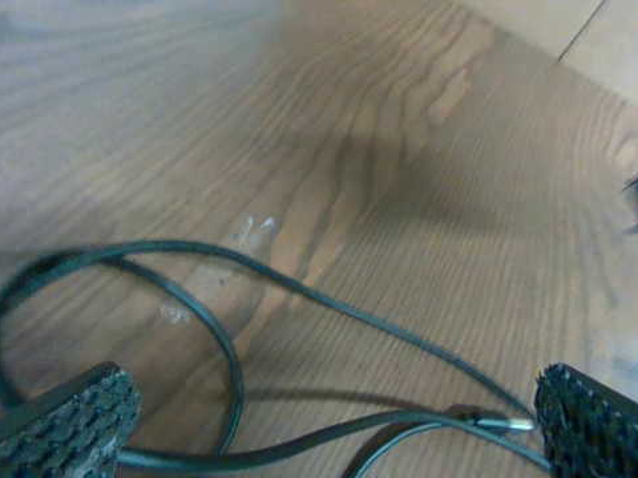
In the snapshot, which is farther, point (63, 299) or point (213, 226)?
point (213, 226)

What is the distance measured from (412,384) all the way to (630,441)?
16.4 cm

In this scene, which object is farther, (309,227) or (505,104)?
(505,104)

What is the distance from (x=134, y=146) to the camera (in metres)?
0.27

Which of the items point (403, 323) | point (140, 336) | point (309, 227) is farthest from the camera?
point (309, 227)

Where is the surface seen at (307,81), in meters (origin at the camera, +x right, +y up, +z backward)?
(-0.009, 0.130, -0.355)

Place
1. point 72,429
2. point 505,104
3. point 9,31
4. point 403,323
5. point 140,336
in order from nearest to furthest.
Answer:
point 72,429
point 140,336
point 403,323
point 9,31
point 505,104

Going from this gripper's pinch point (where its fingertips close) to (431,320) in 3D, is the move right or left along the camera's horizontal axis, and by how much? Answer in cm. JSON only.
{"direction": "right", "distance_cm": 6.2}

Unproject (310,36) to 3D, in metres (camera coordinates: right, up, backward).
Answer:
(-0.008, 0.188, -0.399)

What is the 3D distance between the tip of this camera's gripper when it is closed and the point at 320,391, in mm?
119

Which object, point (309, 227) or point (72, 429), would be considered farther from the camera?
point (309, 227)

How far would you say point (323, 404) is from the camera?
204 mm

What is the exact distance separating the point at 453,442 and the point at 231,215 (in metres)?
0.17

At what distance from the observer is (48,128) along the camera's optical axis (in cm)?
25.8

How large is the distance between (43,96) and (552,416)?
1.024ft

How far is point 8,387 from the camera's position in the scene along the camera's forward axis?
17.6cm

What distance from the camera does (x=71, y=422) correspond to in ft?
0.25

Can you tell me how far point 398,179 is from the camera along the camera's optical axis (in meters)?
0.31

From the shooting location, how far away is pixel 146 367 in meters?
0.19

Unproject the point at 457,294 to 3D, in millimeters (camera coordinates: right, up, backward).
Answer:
(86, -34, -264)

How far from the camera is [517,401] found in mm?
229

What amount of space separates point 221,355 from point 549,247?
247mm

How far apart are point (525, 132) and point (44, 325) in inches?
15.95

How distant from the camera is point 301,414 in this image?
199mm

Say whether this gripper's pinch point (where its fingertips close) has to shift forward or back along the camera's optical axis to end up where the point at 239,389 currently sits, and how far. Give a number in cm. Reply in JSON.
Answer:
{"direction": "forward", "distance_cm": 10.1}

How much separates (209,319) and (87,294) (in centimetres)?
5.7

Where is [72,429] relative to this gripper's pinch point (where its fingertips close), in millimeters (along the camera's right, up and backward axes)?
(-46, 1, 20)
